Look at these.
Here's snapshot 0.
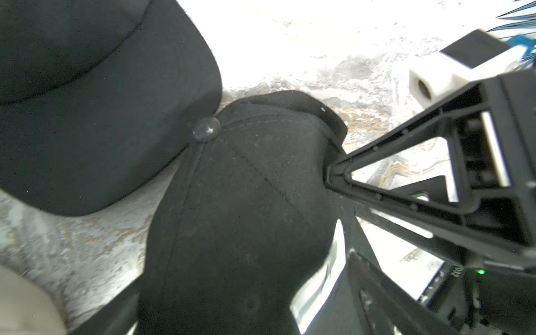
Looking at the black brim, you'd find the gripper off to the right in this shot.
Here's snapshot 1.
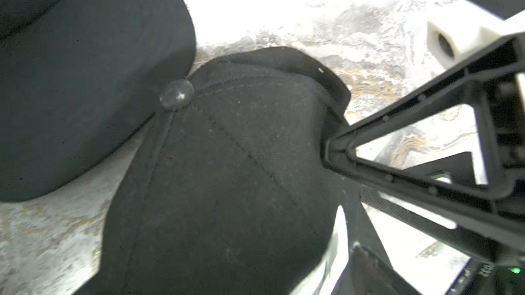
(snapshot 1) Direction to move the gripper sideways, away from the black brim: right.
